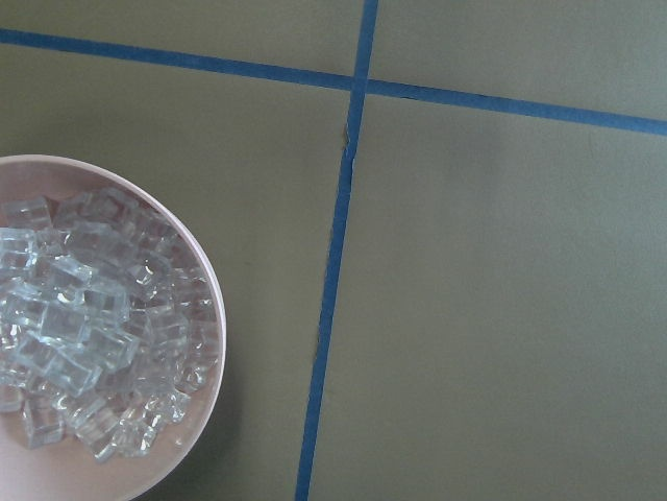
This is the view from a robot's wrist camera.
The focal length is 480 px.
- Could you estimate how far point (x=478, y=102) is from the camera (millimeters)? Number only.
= 348
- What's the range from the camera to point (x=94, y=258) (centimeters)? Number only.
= 30.2
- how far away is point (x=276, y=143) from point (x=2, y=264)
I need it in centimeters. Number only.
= 19.1
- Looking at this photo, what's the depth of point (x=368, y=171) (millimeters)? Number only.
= 352
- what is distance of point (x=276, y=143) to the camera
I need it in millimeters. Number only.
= 350
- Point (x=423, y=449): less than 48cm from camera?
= yes
